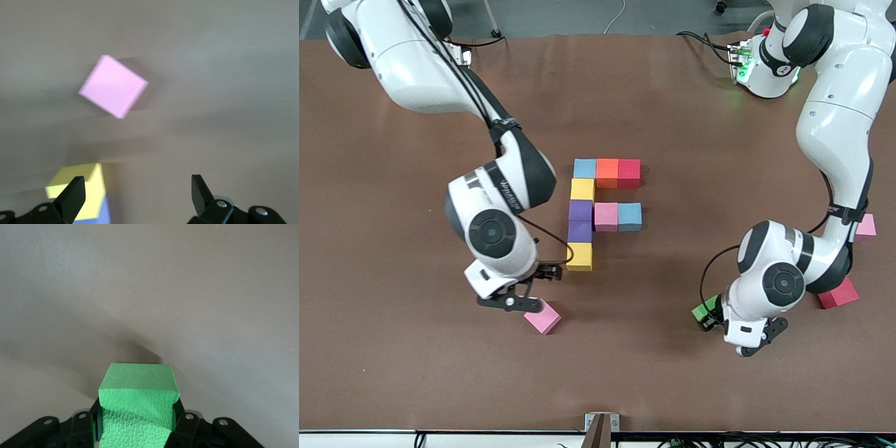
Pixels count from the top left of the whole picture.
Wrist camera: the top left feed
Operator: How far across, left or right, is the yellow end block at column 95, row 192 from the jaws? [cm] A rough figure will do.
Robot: 8 centimetres left
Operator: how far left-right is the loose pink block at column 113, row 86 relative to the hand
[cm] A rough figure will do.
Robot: 4 centimetres left
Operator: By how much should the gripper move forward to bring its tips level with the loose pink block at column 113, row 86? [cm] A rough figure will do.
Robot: 8 centimetres
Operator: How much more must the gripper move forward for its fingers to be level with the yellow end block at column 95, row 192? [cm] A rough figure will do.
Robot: 11 centimetres
